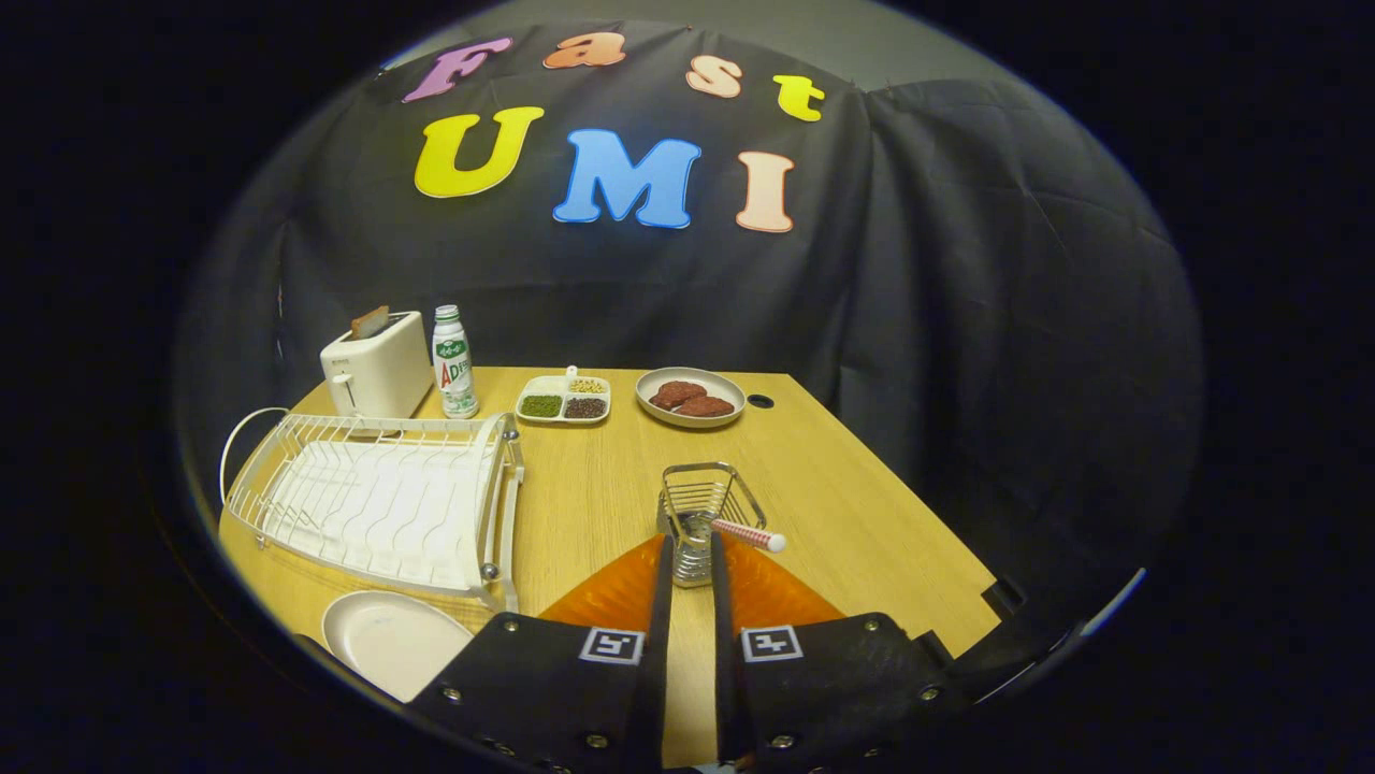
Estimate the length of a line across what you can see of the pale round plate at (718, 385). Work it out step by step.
Real span ≈ 20.4 cm
Edge pixels: (637, 397), (744, 397)
Span in pixels = 744 - 637 = 107 px
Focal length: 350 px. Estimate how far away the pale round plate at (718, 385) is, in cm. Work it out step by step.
Distance from the camera = focal length · real span / span in pixels = 350 · 20.4 / 107 = 66.7 cm
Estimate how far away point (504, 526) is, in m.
0.305
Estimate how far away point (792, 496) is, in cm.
44.1
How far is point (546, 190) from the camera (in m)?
0.629
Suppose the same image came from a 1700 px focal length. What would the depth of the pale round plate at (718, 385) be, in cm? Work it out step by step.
Distance from the camera = focal length · real span / span in pixels = 1700 · 20.4 / 107 = 324.1 cm
